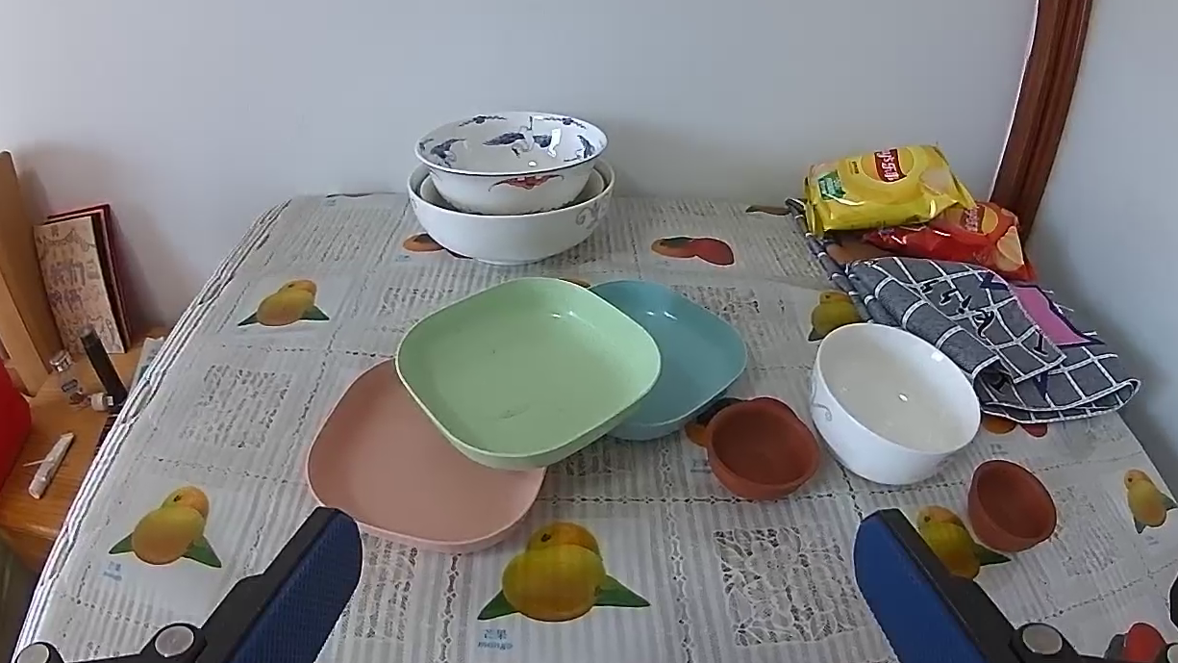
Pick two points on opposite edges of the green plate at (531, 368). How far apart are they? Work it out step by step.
True span ≈ 13.7 cm
Opposite edges: (435, 424), (619, 312)
Span in the image = √((619 − 435)² + (424 − 312)²) = 215 px
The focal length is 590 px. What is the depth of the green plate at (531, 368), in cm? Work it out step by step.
Distance = focal length × true span ÷ span in the image = 590 × 13.7 ÷ 215 = 37.6 cm
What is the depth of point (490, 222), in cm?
46.6
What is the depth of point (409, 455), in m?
0.343
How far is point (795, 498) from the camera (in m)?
0.350
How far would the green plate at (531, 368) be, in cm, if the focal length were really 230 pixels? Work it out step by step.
Distance = focal length × true span ÷ span in the image = 230 × 13.7 ÷ 215 = 14.7 cm
